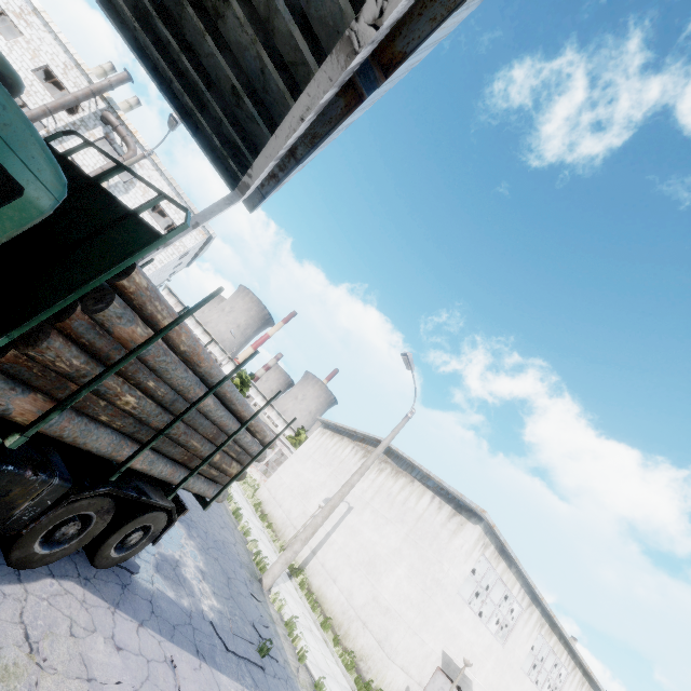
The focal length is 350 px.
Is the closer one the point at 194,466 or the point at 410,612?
the point at 194,466

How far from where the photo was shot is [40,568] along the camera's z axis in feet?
16.4

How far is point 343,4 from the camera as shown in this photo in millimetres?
4965

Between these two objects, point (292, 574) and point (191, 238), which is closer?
point (292, 574)

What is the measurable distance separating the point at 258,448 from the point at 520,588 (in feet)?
59.2

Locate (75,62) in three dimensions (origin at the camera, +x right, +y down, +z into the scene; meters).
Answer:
(-17.28, -18.11, 22.08)

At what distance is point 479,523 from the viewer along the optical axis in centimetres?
1565

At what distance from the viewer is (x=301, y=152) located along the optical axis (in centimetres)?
750

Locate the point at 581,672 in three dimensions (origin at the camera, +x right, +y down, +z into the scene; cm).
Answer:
(1479, 2047, 2166)

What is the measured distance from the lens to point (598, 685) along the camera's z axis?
22.1 meters

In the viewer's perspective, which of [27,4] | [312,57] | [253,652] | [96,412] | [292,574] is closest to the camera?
[96,412]

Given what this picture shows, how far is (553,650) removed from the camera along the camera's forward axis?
65.0 feet

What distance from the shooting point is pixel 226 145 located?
944 cm

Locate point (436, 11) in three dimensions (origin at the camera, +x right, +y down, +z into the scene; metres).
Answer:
(1.07, -3.91, 4.04)

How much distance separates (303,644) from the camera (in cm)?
1140

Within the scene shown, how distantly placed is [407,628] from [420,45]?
18.0 metres

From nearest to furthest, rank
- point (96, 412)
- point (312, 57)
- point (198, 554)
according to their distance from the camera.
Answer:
1. point (96, 412)
2. point (312, 57)
3. point (198, 554)

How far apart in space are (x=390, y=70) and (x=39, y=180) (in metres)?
4.58

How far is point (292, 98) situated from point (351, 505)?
790 inches

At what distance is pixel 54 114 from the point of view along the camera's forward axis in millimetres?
21750

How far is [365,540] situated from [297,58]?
64.4 ft

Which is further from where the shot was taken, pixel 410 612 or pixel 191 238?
pixel 191 238

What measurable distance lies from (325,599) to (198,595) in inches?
437
